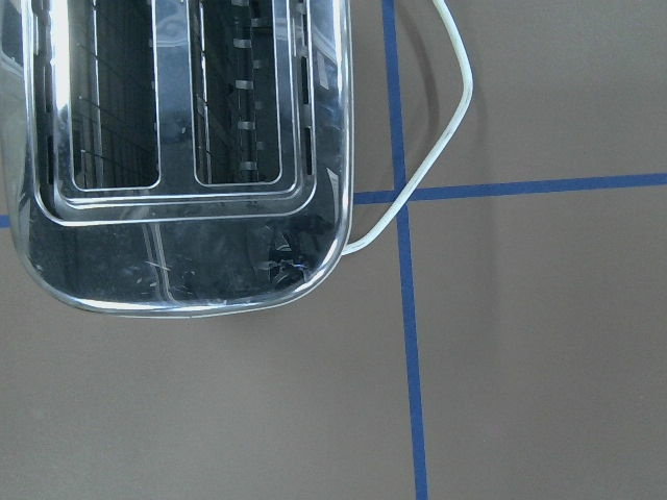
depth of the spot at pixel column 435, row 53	39.6cm
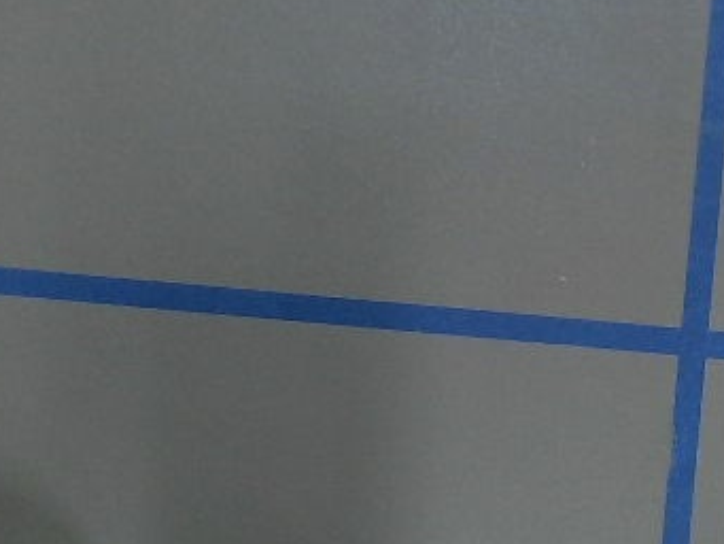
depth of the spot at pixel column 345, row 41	37.5cm
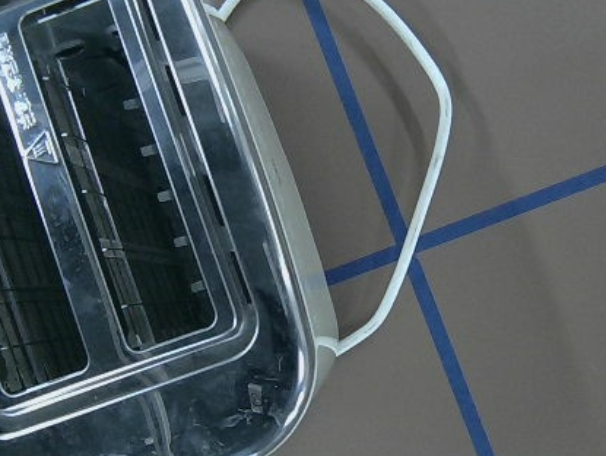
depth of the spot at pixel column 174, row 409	25.3cm
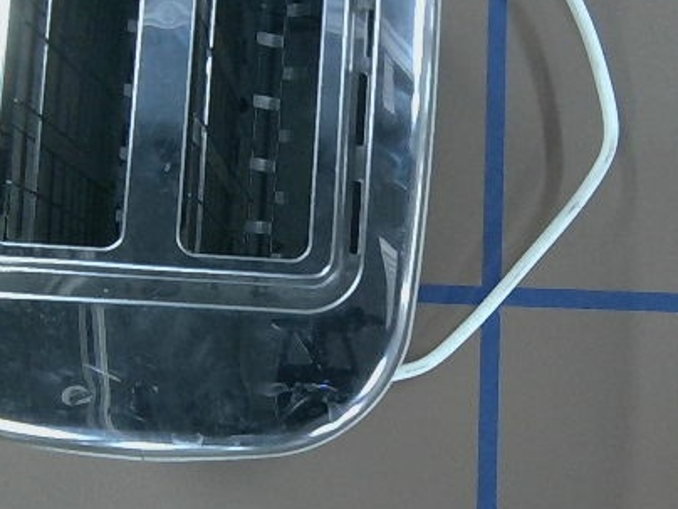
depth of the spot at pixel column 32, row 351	21.6cm
